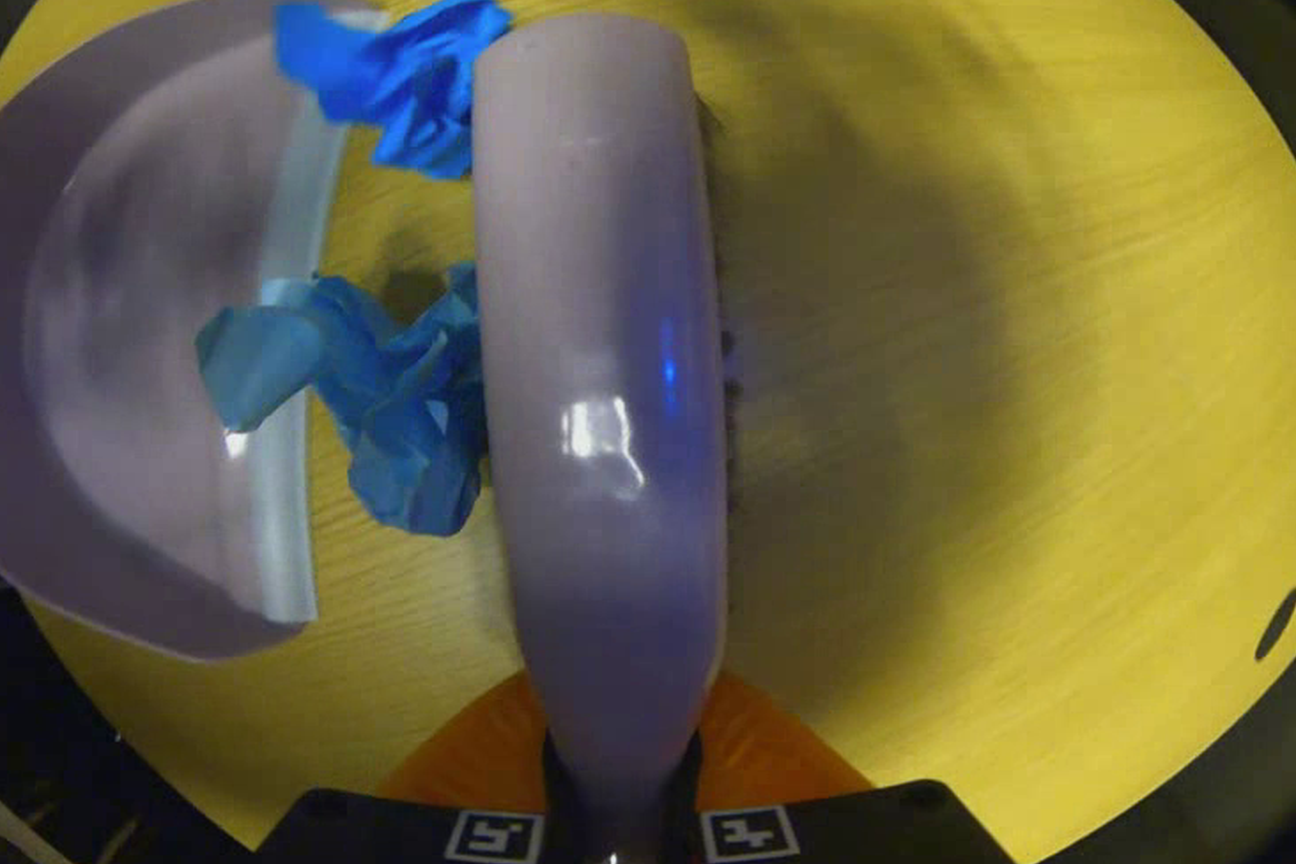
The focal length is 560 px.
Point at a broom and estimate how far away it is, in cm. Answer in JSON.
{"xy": [602, 363], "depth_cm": 7.4}
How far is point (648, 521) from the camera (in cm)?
7.7
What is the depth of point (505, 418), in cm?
8.1
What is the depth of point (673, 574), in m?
0.079
